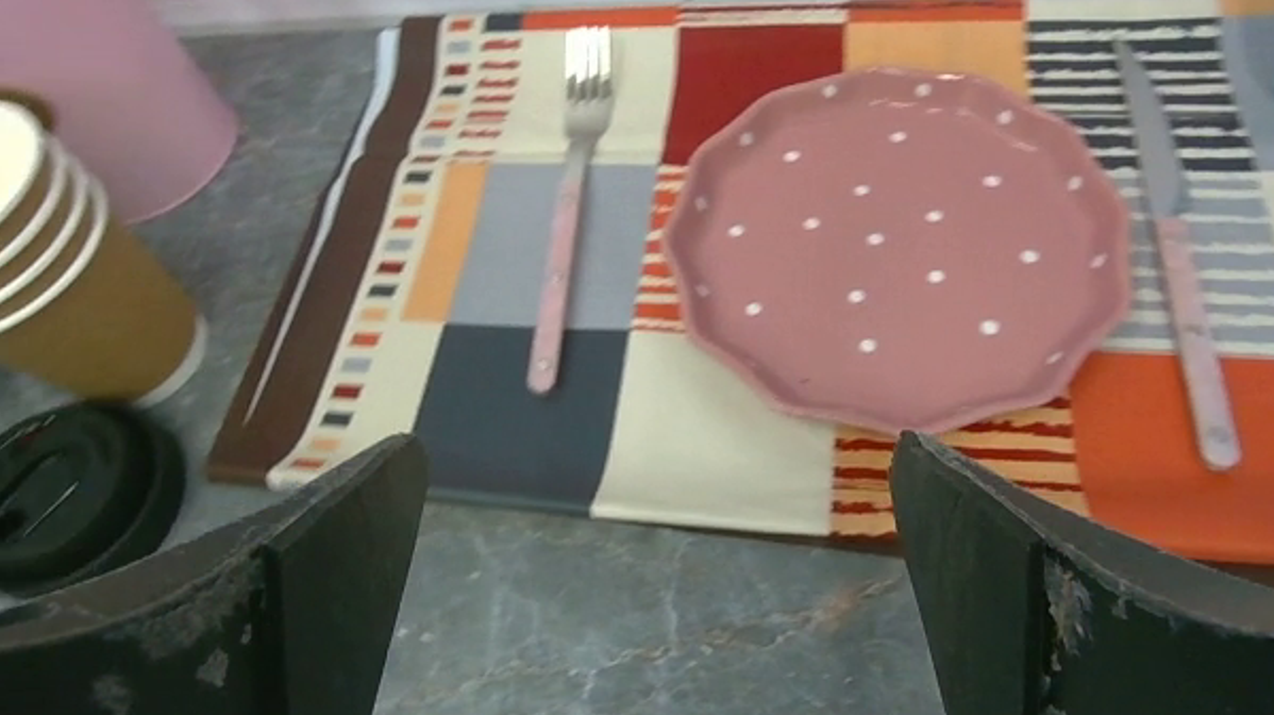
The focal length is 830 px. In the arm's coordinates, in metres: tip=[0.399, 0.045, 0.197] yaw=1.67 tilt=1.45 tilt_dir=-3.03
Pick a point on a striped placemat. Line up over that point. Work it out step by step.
Striped placemat: pixel (503, 445)
Going straight down, the gripper lands at: (732, 671)
Gap right in the image ~ -0.094 m
Gap up in the image ~ 0.095 m
Image right, in the arm's axes = (cos(yaw), sin(yaw)) = (cos(1.67), sin(1.67)) = (-0.099, 0.995)
Image up, in the arm's axes = (-sin(yaw), cos(yaw)) = (-0.995, -0.099)
Move = gap right * image right + gap up * image up = -0.094 * (-0.099, 0.995) + 0.095 * (-0.995, -0.099) = (-0.085, -0.103) m
Goal = tip + move = (0.399, 0.045) + (-0.085, -0.103) = (0.314, -0.058) m
Distance to move = sqrt((-0.085)**2 + (-0.103)**2) = 0.134 m
Lined up to begin with (within 0.02 m)? 0.134 >= 0.02, so no
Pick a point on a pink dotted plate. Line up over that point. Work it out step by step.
Pink dotted plate: pixel (896, 243)
Going straight down, the gripper lands at: (732, 671)
Gap right in the image ~ 0.084 m
Gap up in the image ~ 0.175 m
Image right, in the arm's axes = (cos(yaw), sin(yaw)) = (cos(1.67), sin(1.67)) = (-0.099, 0.995)
Image up, in the arm's axes = (-sin(yaw), cos(yaw)) = (-0.995, -0.099)
Move = gap right * image right + gap up * image up = 0.084 * (-0.099, 0.995) + 0.175 * (-0.995, -0.099) = (-0.182, 0.066) m
Goal = tip + move = (0.399, 0.045) + (-0.182, 0.066) = (0.217, 0.111) m
Distance to move = sqrt((-0.182)**2 + 0.066**2) = 0.194 m
Lined up to begin with (within 0.02 m)? 0.194 >= 0.02, so no
